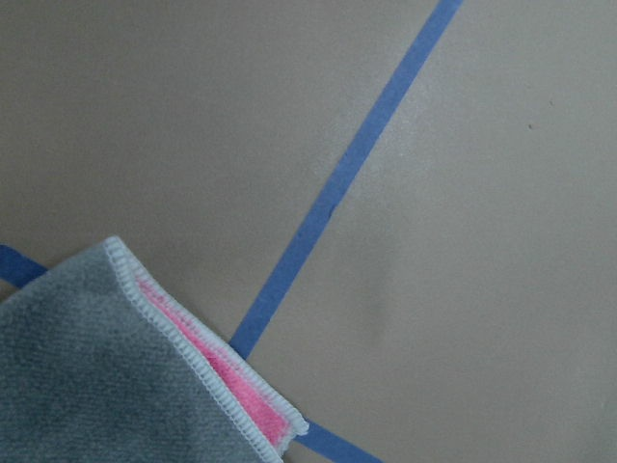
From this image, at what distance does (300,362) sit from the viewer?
0.613ft

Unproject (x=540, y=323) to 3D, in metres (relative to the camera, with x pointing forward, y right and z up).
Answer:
(0.235, 0.122, -0.047)

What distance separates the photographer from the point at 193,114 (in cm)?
17.3

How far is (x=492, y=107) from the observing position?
225mm

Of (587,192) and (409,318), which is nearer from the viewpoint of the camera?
(409,318)

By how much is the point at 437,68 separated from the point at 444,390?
6.04 inches

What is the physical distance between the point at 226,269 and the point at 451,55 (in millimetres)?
148

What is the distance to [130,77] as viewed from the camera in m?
0.165

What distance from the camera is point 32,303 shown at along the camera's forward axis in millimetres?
148

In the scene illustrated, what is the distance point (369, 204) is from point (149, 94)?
100 mm

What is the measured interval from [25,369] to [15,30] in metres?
0.115

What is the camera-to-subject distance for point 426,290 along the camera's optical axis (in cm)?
21.0

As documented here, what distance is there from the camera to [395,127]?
0.672 feet

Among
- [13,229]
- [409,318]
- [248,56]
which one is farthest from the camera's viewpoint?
[409,318]

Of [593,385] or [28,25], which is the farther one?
[593,385]

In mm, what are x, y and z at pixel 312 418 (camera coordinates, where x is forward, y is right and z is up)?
(189, 2, -78)

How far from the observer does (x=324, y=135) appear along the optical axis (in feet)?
0.630

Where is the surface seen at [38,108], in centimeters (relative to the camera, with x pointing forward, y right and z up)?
(15.4, -9.4, 4.3)

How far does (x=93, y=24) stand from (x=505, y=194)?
0.198 metres

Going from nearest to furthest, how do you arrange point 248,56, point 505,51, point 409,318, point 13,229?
point 13,229, point 248,56, point 409,318, point 505,51

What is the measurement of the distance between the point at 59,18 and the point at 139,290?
100mm

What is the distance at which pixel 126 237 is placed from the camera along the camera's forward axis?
164 millimetres

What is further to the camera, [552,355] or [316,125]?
[552,355]
